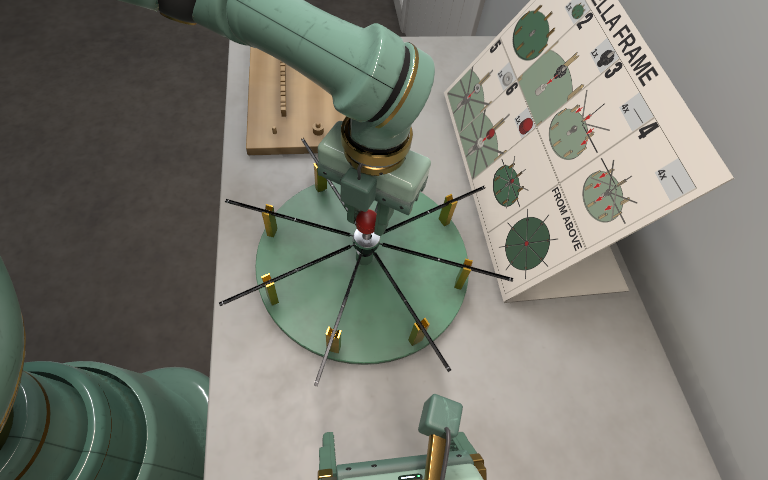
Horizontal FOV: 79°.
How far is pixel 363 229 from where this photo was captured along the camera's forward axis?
57.7 centimetres

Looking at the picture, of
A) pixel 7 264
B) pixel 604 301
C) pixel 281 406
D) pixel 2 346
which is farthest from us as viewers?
pixel 7 264

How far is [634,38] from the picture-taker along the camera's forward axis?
56.8cm

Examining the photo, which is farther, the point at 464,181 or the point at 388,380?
the point at 464,181

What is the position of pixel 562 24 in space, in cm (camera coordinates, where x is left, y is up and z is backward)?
(-25.3, 30.5, -66.5)

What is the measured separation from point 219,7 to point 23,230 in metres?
1.483

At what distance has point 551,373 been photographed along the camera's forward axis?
0.610 meters

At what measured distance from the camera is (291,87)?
2.688 ft

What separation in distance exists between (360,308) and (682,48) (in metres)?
0.534

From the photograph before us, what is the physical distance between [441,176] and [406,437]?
0.404 m

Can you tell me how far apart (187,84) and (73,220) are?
2.385ft

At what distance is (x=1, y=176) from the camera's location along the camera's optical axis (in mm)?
1636

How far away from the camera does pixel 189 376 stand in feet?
3.585

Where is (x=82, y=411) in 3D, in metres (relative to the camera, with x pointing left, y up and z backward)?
(0.436, -0.248, -0.678)

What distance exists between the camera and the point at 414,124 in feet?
2.701

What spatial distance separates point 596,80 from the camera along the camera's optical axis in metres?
0.601

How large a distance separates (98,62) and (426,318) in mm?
2027

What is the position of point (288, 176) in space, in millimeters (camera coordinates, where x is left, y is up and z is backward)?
(150, 100, -740)

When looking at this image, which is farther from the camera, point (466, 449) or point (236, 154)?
point (236, 154)

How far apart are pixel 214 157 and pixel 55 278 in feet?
2.134

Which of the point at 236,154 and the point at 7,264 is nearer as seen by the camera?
the point at 236,154

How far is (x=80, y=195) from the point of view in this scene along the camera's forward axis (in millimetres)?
1623

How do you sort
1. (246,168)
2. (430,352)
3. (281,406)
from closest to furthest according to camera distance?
(281,406) < (430,352) < (246,168)
